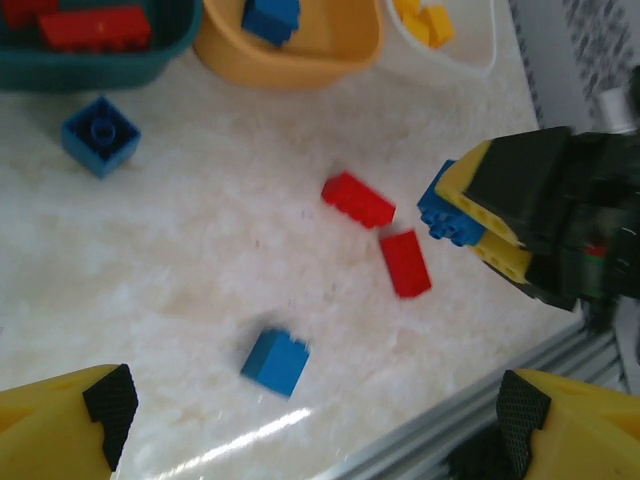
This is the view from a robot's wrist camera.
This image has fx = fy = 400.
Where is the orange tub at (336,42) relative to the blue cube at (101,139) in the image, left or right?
Right
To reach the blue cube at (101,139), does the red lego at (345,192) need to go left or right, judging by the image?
Left
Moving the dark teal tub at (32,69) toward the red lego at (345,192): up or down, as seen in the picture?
Down
